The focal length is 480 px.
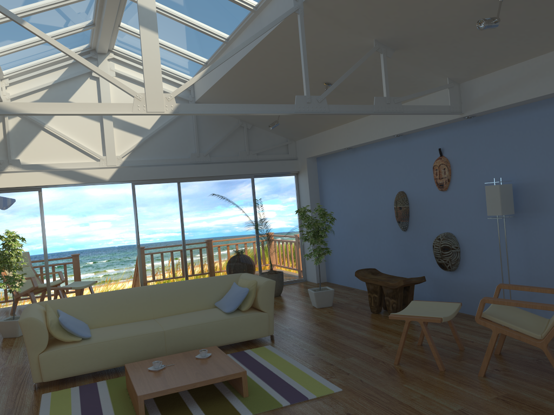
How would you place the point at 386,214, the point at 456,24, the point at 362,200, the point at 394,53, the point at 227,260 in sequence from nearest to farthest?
the point at 456,24, the point at 394,53, the point at 386,214, the point at 362,200, the point at 227,260

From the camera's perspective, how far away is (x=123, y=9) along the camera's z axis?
19.9ft

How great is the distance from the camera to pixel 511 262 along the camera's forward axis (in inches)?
193

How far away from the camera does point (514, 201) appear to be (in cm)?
481

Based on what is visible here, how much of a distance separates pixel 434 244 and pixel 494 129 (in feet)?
4.89

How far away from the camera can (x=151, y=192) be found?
7652 millimetres

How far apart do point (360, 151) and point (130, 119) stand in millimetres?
3621

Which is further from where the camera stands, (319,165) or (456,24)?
(319,165)

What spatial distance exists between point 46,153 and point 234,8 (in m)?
3.68

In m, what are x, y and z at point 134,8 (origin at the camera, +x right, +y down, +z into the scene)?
(-1.78, -2.48, 5.99)

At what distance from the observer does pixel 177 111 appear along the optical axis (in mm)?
3851

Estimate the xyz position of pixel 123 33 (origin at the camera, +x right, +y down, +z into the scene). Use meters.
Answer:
(-2.18, -2.47, 6.81)

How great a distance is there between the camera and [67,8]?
5632mm

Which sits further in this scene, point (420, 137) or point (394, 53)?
point (420, 137)

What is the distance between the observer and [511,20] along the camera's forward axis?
385cm

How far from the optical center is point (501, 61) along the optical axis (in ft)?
14.6

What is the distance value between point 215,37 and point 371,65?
6.95 ft

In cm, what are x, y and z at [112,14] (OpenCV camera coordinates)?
(-206, -241, 600)

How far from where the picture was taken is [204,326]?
4.74m

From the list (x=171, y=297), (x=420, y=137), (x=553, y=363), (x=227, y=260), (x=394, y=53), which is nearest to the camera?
(x=553, y=363)

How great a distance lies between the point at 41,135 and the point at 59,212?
661 centimetres

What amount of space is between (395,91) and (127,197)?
10011mm

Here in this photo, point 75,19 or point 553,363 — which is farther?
point 75,19
